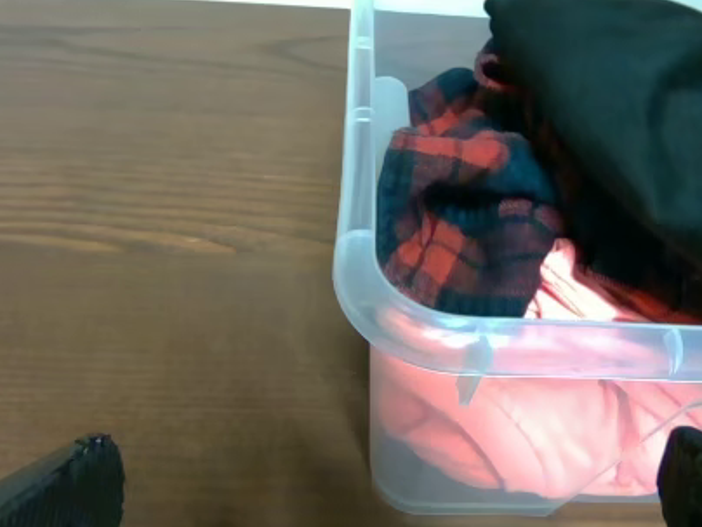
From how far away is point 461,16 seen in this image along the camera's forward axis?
1.088ft

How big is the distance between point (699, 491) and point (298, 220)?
0.28 meters

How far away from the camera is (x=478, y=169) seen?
0.19 m

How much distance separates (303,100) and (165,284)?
0.20 meters

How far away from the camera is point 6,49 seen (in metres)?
0.46

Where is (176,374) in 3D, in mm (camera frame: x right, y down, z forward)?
(-80, 51, 263)

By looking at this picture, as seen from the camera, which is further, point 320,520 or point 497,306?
point 320,520

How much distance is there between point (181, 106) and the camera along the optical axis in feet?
1.38

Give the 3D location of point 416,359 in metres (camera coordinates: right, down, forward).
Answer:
(0.014, 0.021, 0.122)

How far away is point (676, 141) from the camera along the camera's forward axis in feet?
0.53

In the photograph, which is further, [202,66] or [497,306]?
[202,66]

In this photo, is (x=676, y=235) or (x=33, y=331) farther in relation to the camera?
(x=33, y=331)

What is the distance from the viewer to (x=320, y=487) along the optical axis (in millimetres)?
230

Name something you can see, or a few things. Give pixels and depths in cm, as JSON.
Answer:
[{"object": "container", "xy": [515, 350], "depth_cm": 11.8}]

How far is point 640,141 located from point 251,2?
495mm

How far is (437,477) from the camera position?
8.47 inches

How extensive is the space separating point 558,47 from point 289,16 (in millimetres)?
406

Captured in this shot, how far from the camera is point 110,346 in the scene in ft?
0.89
